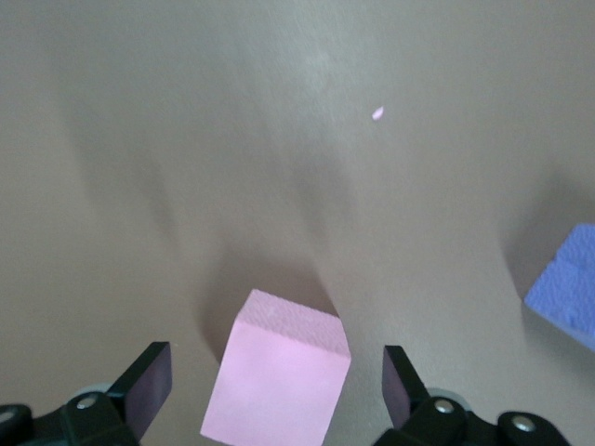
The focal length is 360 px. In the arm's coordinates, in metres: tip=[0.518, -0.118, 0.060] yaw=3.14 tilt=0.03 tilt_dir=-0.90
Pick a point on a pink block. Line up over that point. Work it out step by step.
Pink block: at (285, 361)
Going straight down, the gripper lands at: (279, 355)
Gap right in the image ~ 0.003 m
Gap up in the image ~ -0.003 m
Image right, in the arm's axes = (cos(yaw), sin(yaw)) = (cos(3.14), sin(3.14)) = (-1.000, 0.002)
Image up, in the arm's axes = (-sin(yaw), cos(yaw)) = (-0.002, -1.000)
Move = gap right * image right + gap up * image up = 0.003 * (-1.000, 0.002) + (-0.003) * (-0.002, -1.000) = (-0.003, 0.003) m
Target = tip + move = (0.518, -0.118) + (-0.003, 0.003) = (0.515, -0.115) m
Distance to move = sqrt((-0.003)**2 + 0.003**2) = 0.004 m
Lined up to begin with (within 0.02 m)? 0.004 < 0.02, so yes
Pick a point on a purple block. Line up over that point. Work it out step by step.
Purple block: at (561, 296)
Going straight down, the gripper lands at: (279, 355)
Gap right in the image ~ 0.156 m
Gap up in the image ~ 0.018 m
Image right, in the arm's axes = (cos(yaw), sin(yaw)) = (cos(3.14), sin(3.14)) = (-1.000, 0.002)
Image up, in the arm's axes = (-sin(yaw), cos(yaw)) = (-0.002, -1.000)
Move = gap right * image right + gap up * image up = 0.156 * (-1.000, 0.002) + 0.018 * (-0.002, -1.000) = (-0.156, -0.018) m
Target = tip + move = (0.518, -0.118) + (-0.156, -0.018) = (0.362, -0.136) m
Distance to move = sqrt((-0.156)**2 + (-0.018)**2) = 0.157 m
Lined up to begin with (within 0.02 m)? 0.157 >= 0.02, so no
